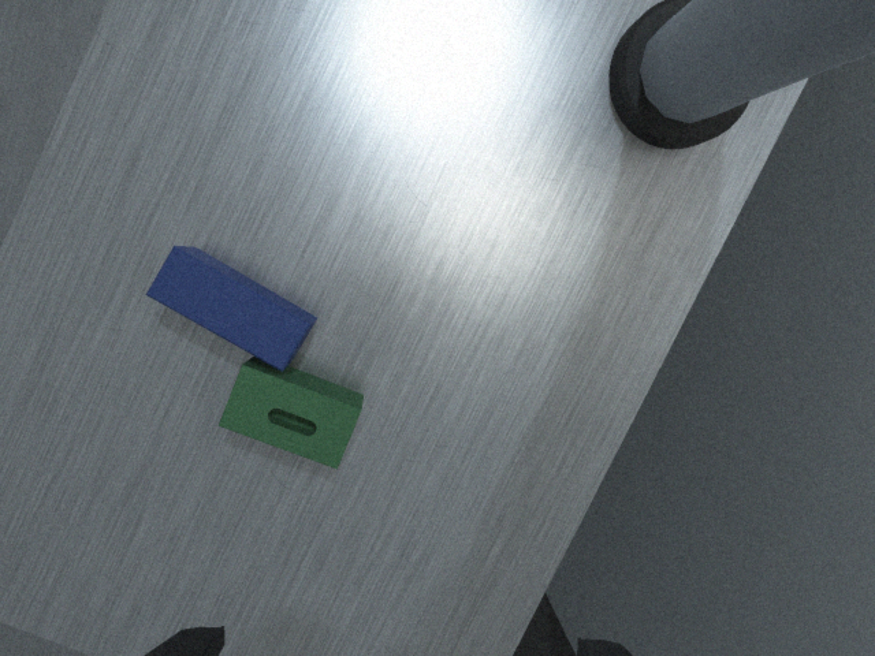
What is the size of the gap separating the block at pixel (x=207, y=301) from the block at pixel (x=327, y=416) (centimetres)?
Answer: 0.4 centimeters
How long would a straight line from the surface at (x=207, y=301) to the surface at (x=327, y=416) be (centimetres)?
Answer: 9.5 centimeters
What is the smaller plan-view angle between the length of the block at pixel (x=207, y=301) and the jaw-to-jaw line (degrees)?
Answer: 31 deg
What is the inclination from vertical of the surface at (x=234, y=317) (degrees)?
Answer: 90 deg
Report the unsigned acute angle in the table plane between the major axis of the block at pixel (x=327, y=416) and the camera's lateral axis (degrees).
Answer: 23 deg
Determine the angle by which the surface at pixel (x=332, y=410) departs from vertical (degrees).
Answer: 90 deg
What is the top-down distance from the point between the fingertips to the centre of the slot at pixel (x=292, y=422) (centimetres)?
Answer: 6.0 centimeters
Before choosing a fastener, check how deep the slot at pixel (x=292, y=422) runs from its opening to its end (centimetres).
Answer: 1.4 centimeters
